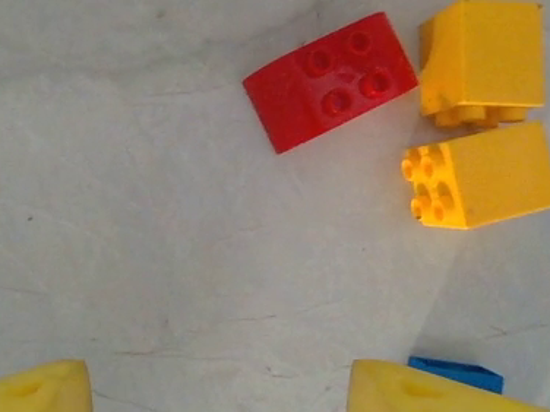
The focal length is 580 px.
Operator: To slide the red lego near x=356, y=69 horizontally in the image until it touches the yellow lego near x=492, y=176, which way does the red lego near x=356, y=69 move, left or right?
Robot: right
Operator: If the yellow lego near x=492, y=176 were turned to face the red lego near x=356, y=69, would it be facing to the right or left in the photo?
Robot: left
